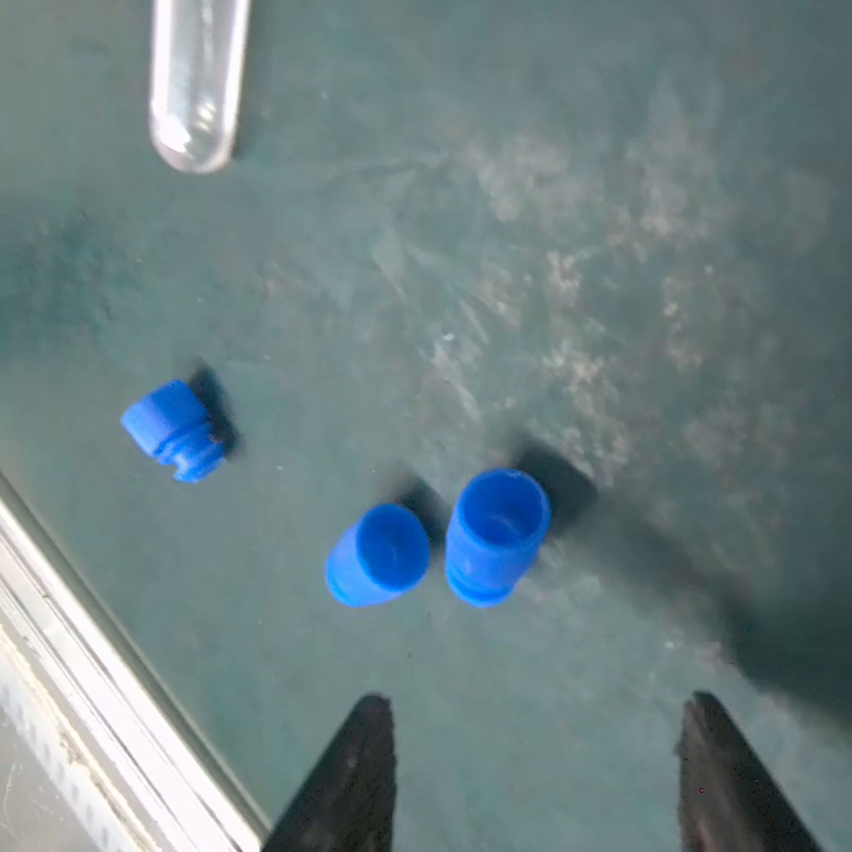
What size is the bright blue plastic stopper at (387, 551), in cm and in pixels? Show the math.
Real span ≈ 2.0 cm
Opposite edges: (339, 601), (418, 521)
Span in pixels = √((418 - 339)² + (601 - 521)²) = 112 px
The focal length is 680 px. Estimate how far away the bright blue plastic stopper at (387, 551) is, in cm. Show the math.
Depth = focal length × real span / span in pixels = 680 × 2.0 / 112 = 12.1 cm
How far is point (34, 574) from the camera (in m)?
0.261
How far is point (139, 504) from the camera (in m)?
0.200
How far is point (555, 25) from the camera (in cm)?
9.5
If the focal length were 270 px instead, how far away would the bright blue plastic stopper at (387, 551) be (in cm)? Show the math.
Depth = focal length × real span / span in pixels = 270 × 2.0 / 112 = 4.8 cm
